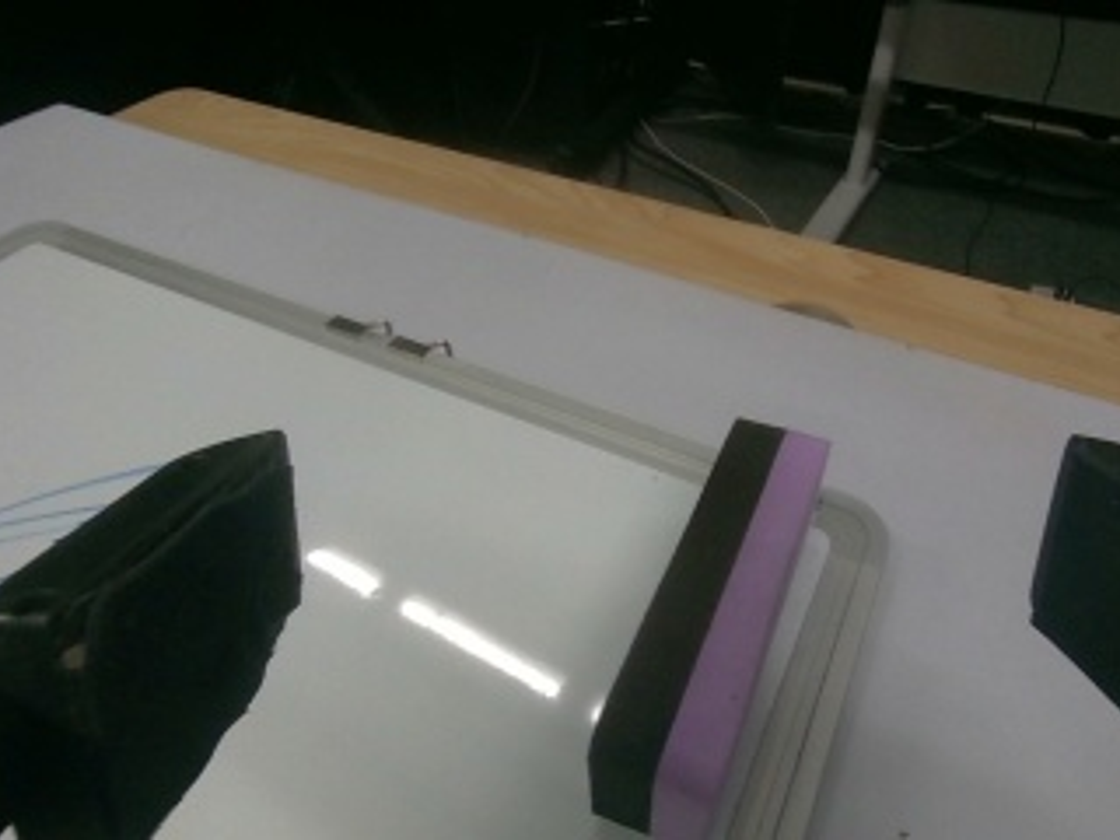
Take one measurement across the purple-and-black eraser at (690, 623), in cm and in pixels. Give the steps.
Physical span ≈ 2.8 cm
Edges: (647, 611), (765, 646)
Span in the image = √((765 − 647)² + (646 − 611)²) = 123 px
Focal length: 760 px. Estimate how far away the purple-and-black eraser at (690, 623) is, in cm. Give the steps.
Distance = focal length × physical span ÷ span in the image = 760 × 2.8 ÷ 123 = 17.3 cm
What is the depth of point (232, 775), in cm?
20.3
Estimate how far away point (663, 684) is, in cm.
16.6
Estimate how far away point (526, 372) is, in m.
0.327
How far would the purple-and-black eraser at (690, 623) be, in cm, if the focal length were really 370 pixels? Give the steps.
Distance = focal length × physical span ÷ span in the image = 370 × 2.8 ÷ 123 = 8.4 cm
